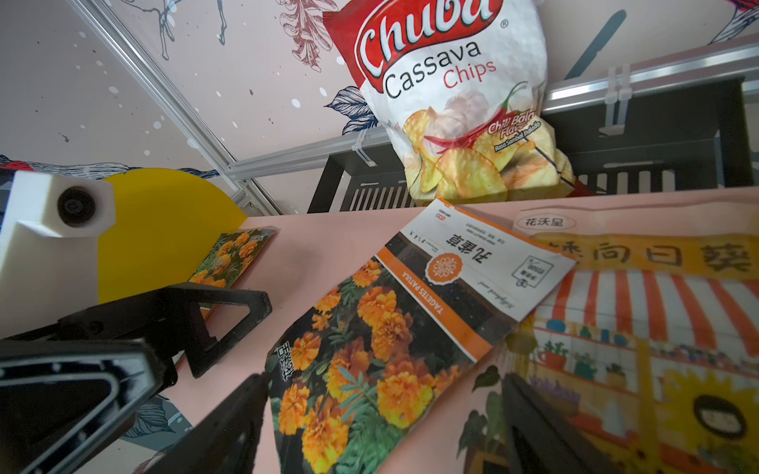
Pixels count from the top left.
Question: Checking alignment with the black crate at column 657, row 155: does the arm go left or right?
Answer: Right, I think.

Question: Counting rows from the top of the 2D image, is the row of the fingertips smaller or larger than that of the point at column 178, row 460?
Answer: The row number is smaller for the fingertips.

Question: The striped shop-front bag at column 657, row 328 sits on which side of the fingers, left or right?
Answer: Looks like right.

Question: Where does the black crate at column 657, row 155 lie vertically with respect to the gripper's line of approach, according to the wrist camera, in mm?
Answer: The black crate at column 657, row 155 is 43 millimeters up.

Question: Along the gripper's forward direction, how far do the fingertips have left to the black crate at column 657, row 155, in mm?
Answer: Approximately 165 millimeters.

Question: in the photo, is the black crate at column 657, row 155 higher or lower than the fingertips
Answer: In the photo, the black crate at column 657, row 155 appears higher than the fingertips.

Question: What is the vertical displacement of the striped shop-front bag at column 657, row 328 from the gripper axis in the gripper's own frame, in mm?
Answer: Roughly 12 millimeters up.

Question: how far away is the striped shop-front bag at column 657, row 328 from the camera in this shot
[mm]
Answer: Somewhere near 102 millimeters.

